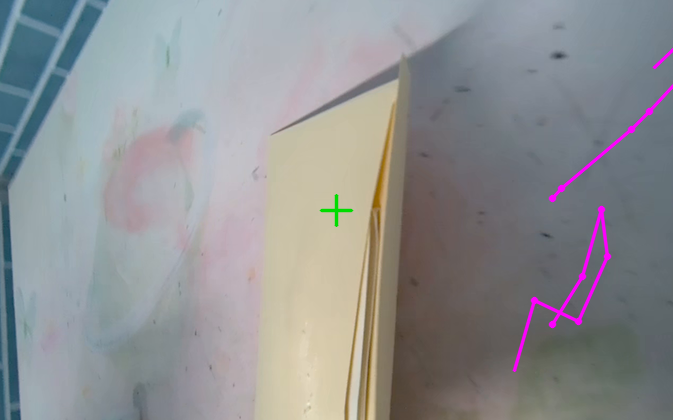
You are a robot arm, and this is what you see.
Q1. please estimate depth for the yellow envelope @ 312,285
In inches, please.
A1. roughly 6.8in

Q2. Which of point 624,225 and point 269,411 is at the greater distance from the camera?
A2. point 269,411

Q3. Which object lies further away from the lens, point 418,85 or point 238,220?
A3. point 238,220

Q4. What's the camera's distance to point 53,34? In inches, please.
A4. roughly 18.3in

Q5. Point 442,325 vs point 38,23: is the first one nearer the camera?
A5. yes

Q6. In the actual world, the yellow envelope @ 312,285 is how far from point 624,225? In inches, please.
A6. roughly 4.9in

